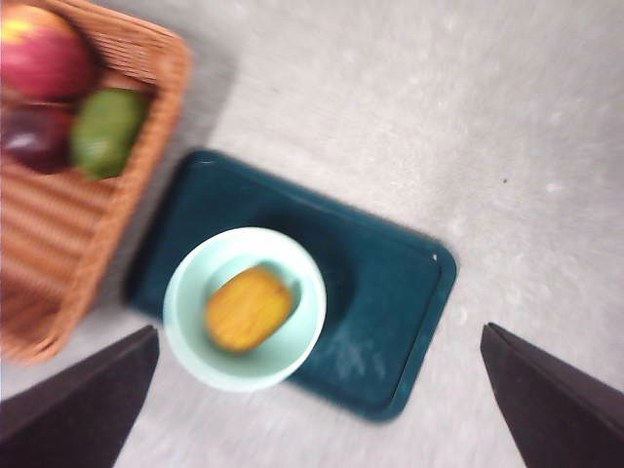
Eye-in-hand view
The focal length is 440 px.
(1) Is the statement 'the brownish-orange fruit is to the right of the gripper, as the camera sees it' true or false?
Solution: false
(2) Swiping the brownish-orange fruit toward the gripper: right or left, from the camera's view?
Solution: right
